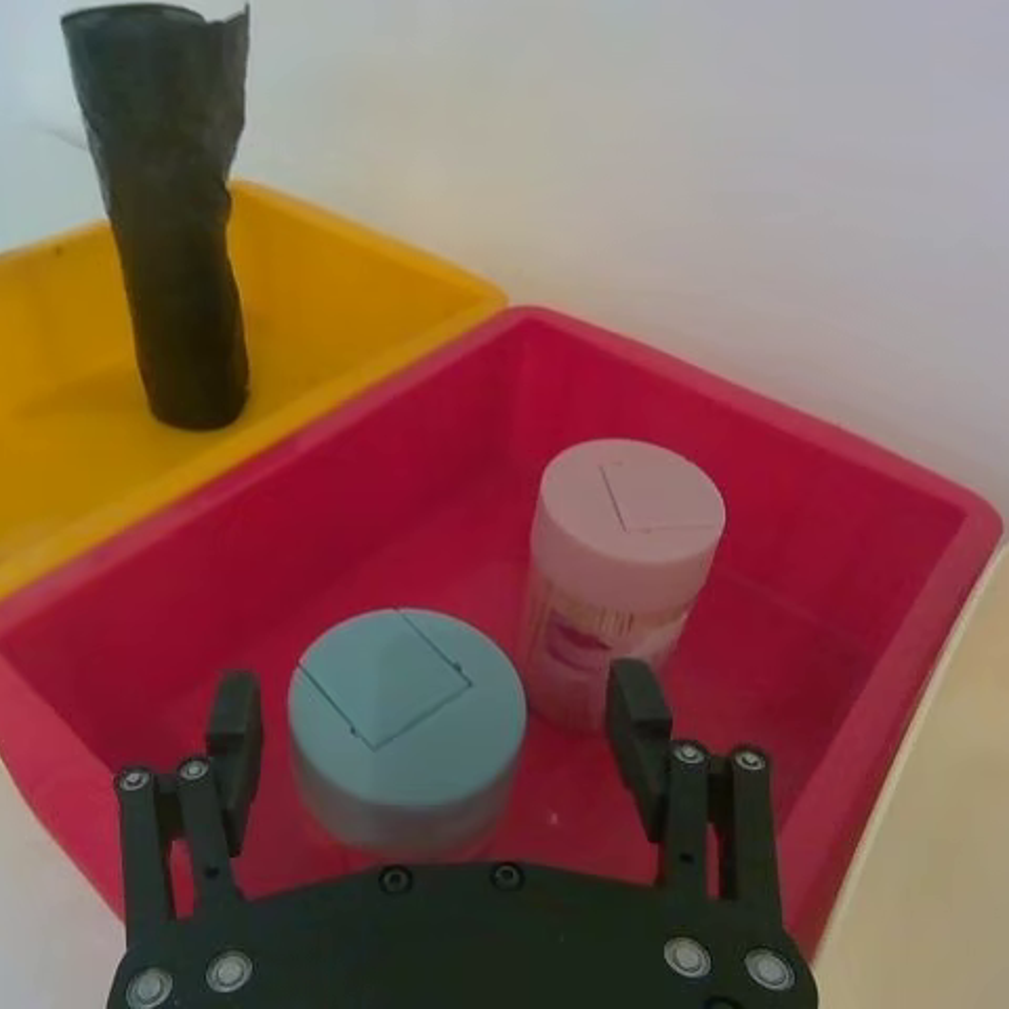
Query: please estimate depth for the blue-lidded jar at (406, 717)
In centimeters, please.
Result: 16.4 centimeters
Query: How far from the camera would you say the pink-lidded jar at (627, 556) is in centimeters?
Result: 20.3 centimeters
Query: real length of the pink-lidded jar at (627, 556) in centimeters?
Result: 8.7 centimeters
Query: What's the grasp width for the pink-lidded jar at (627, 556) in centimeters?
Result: 4.4 centimeters
